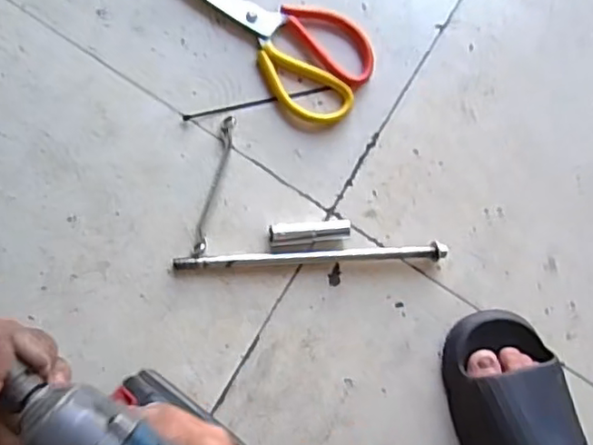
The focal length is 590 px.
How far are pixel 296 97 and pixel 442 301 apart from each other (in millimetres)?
255

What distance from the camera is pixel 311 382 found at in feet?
1.909

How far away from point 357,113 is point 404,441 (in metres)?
0.336

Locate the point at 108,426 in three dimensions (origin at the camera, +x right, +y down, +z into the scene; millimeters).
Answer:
(-97, 106, 289)

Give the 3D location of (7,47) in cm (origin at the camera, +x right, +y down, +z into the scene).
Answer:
(-26.9, -16.2, 54.0)

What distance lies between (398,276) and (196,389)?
234mm

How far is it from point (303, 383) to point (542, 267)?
0.937ft

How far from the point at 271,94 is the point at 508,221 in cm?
28.3

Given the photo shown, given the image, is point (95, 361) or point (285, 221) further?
point (285, 221)

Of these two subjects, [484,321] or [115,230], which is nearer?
[115,230]

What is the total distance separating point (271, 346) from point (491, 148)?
0.313m

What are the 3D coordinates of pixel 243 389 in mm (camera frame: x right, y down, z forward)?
(-52, 163, 563)

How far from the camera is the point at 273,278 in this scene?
58.3 cm

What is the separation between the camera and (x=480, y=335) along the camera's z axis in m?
0.609

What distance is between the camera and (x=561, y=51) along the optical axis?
0.686 metres

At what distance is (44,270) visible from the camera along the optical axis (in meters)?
0.525

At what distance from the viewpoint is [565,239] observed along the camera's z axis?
2.196ft

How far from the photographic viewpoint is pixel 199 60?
1.916 ft

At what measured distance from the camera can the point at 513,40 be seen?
2.212 feet

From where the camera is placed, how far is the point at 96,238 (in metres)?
0.542
